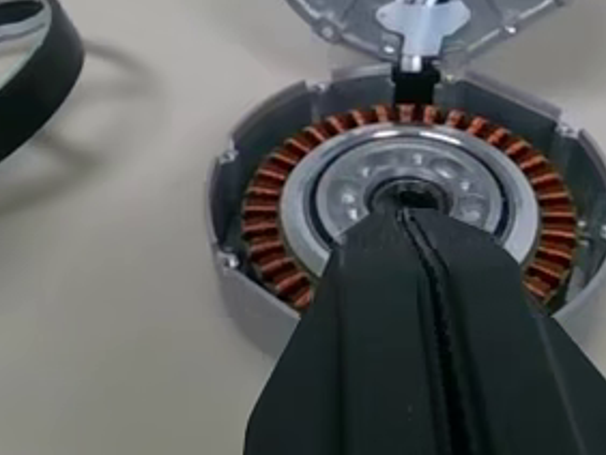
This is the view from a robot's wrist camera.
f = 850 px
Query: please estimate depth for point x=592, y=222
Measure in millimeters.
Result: 193
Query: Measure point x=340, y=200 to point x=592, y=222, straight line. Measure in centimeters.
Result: 5.7
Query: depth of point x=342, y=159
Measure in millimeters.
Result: 202
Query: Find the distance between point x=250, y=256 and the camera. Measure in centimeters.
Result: 18.9
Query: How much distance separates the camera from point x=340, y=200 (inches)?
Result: 7.7
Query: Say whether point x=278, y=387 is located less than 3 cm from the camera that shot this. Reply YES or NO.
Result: NO.
